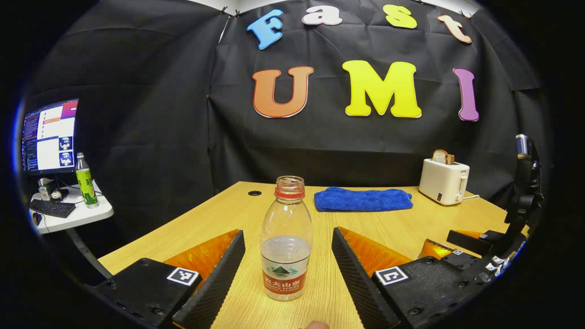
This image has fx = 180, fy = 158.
What's the distance to the blue towel at (362, 199) from the camera position? Report lengths in mm. Roughly is fine.
535 mm

The table at (394, 225) is how far from the camera? Report lengths in mm. Roughly is fine.
389 mm

What's the depth to point (326, 41)? Report lengths in mm. Roughly is fine.
681 mm

